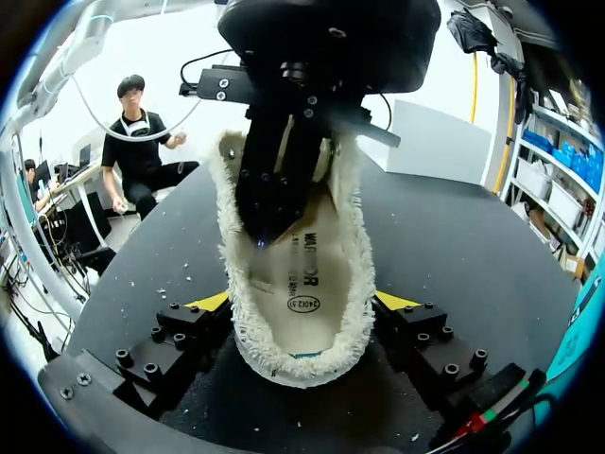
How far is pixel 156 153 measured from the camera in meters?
0.989

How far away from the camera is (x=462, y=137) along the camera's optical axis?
292 millimetres

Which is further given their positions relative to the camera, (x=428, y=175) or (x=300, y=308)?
(x=428, y=175)

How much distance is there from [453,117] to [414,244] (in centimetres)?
31.4

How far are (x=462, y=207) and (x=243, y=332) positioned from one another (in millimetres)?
334

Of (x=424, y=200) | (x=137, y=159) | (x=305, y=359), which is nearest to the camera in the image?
(x=305, y=359)

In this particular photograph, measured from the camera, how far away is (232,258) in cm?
9.2

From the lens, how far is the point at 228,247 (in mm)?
94

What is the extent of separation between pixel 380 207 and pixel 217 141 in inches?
7.67

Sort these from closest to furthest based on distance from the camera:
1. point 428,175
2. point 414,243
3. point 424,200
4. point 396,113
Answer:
1. point 414,243
2. point 424,200
3. point 396,113
4. point 428,175

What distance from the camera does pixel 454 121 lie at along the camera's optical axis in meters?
0.275

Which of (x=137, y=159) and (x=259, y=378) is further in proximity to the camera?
(x=137, y=159)

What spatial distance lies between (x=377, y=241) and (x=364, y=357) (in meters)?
0.111

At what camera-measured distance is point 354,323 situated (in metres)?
0.077

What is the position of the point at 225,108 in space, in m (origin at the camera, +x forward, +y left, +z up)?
(1.204, 0.576, 0.855)

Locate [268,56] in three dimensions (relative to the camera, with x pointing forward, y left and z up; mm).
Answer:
(63, 15, 73)

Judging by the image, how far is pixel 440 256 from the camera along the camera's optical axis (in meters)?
0.158

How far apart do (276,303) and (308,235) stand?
48mm

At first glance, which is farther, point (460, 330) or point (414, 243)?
point (414, 243)

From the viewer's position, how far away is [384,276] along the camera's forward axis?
0.144 m

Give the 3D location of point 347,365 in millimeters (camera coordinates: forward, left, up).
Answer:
(69, -19, -61)

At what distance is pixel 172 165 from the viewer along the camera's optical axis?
3.516 ft

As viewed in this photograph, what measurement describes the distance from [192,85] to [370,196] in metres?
0.238
